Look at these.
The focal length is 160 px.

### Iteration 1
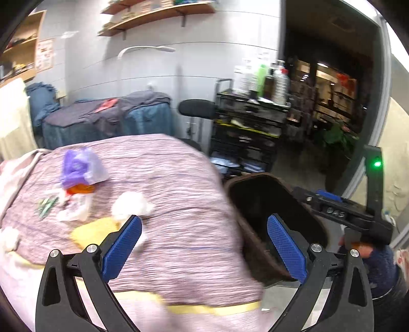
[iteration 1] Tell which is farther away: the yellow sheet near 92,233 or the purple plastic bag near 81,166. The purple plastic bag, I'd say.

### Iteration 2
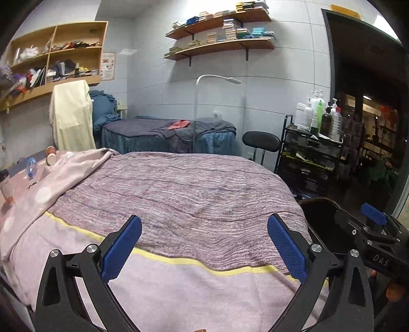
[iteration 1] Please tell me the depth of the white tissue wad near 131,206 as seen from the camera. Roughly 9.1 in from the viewpoint.
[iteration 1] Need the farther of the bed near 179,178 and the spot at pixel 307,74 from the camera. It's the spot at pixel 307,74.
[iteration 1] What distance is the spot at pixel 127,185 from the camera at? I'd estimate 11.8 in.
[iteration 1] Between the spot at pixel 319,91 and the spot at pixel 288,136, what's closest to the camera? That's the spot at pixel 319,91.
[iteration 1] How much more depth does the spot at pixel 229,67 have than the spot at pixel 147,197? Just about 26.1 in.
